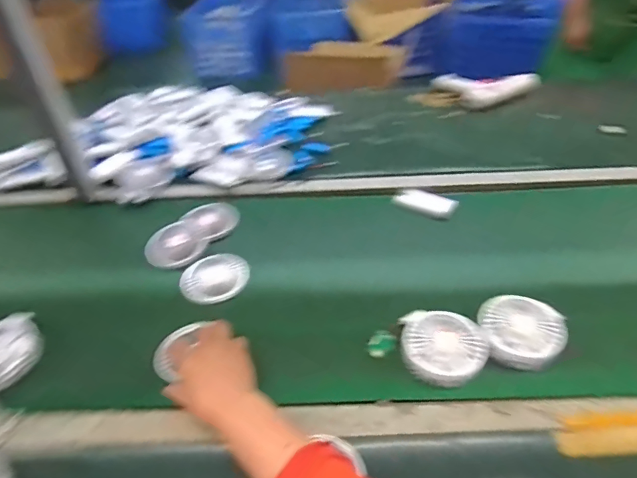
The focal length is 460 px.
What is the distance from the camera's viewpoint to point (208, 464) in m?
0.474

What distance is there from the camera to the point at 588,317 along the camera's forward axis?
639 millimetres

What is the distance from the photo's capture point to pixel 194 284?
66.2 centimetres

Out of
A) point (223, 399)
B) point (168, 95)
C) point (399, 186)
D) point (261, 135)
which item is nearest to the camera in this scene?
point (223, 399)

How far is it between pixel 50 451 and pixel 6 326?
0.202m

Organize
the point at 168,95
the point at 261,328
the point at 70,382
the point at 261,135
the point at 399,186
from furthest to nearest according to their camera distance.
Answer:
1. the point at 168,95
2. the point at 261,135
3. the point at 399,186
4. the point at 261,328
5. the point at 70,382

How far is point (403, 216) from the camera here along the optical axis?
0.748 m

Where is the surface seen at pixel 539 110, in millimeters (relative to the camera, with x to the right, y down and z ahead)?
(473, -275, 978)

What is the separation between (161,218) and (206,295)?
0.321 metres

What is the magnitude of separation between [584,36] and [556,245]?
1.303 m

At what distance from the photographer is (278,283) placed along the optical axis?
2.231 ft

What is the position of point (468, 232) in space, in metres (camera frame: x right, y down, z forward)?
(0.242, -0.011, 0.735)

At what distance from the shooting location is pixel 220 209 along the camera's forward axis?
75.5 centimetres

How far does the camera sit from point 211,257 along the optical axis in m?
0.703

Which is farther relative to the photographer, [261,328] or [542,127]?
[542,127]

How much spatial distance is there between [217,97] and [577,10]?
134.1cm

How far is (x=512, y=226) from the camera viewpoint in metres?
0.723

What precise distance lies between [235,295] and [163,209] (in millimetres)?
326

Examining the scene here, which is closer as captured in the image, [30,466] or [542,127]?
[30,466]

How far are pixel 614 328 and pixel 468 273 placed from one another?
0.665ft

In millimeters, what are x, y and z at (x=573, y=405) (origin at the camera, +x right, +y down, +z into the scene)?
(274, 179, 491)

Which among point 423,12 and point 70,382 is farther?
point 423,12

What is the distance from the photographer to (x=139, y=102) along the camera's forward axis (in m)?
1.022
